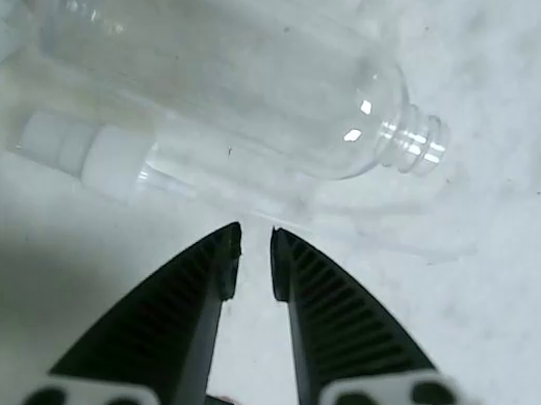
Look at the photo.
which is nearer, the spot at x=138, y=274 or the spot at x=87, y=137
spot at x=87, y=137
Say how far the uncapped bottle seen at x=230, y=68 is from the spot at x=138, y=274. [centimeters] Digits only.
8.7
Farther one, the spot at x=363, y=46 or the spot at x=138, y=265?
spot at x=138, y=265
